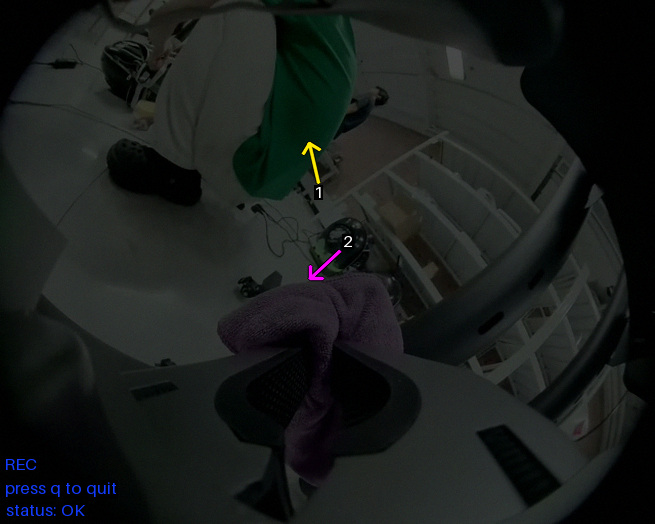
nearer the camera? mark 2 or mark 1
Comparing how far mark 2 and mark 1 are from the camera, the nearer is mark 1.
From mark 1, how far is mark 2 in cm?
The estimated distance from mark 2 to mark 1 is 63.6 centimeters.
